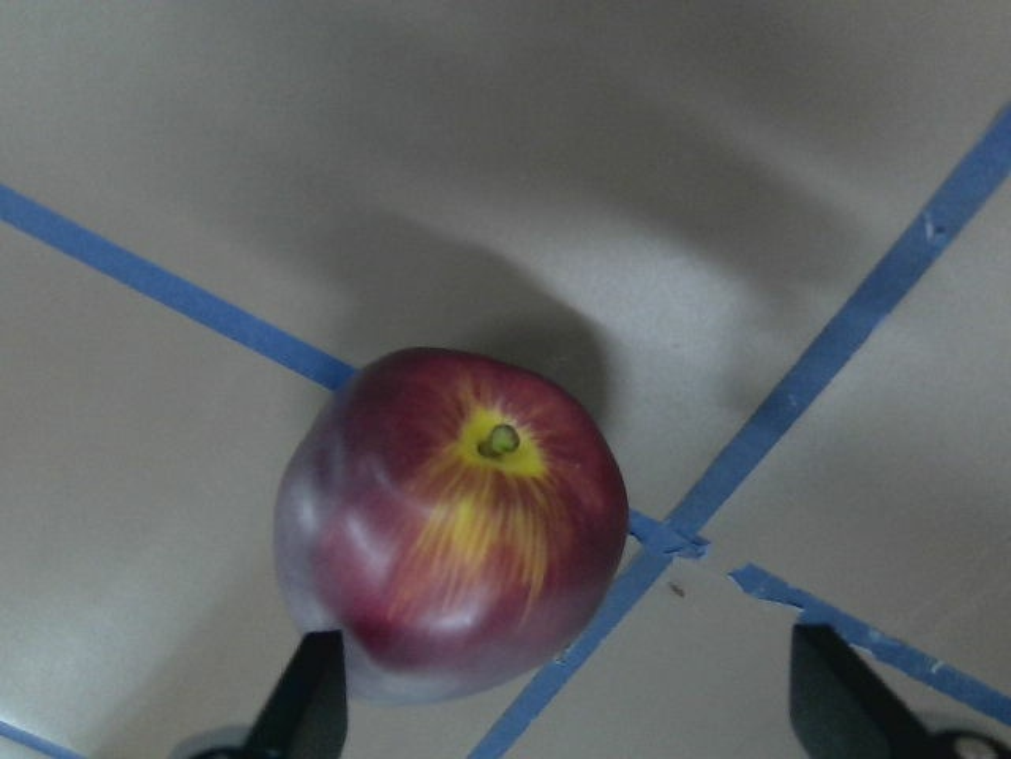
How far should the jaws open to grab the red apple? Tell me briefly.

Somewhere near 0.072m.

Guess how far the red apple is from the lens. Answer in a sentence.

I'd say 0.131m.

